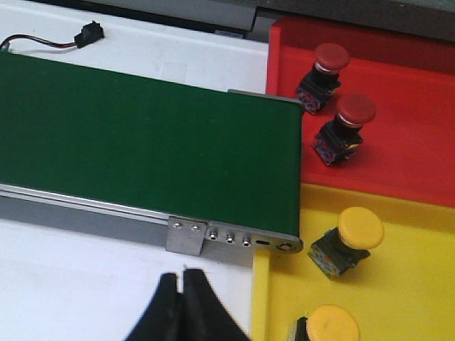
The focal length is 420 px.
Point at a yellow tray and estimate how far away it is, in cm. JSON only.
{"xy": [398, 292], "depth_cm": 40.1}
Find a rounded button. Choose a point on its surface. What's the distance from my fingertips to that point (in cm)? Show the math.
Where the fingertips would meet: pixel (189, 304), depth ≈ 11.7 cm
Rounded button: pixel (355, 107), depth ≈ 41.6 cm
Ahead = object depth - fingertip depth = 41.6 - 11.7 = 29.9 cm
Right of the fingertips ≈ 17.0 cm
Down from the fingertips ≈ -11.3 cm
Straight-line distance = √(ahead² + right² + down²) = √(29.9² + 17.0² + (-11.3)²) = 36.2 cm
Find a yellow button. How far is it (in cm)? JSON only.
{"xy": [332, 329], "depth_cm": 30.3}
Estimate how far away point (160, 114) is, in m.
0.406
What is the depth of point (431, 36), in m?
0.514
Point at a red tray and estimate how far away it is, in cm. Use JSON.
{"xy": [404, 160], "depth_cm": 48.2}
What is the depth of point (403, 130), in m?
0.506
